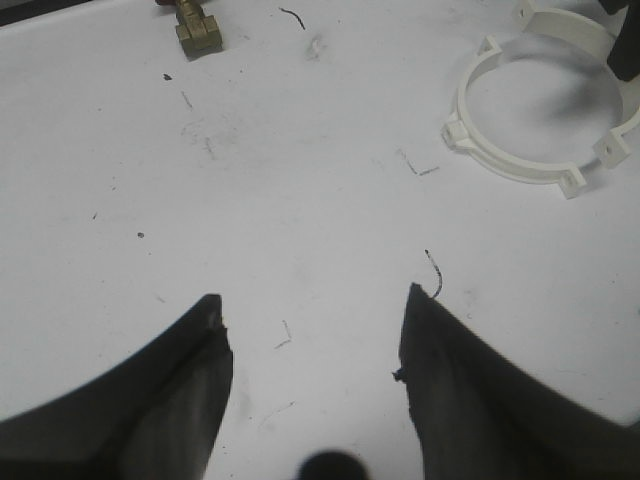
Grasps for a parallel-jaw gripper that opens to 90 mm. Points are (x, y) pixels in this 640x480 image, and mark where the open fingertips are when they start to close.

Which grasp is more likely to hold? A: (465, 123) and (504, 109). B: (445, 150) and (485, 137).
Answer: B

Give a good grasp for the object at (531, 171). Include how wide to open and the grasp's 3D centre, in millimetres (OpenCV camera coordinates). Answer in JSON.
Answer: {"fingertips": [[434, 141], [482, 128]], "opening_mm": 40, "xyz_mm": [107, -64, 381]}

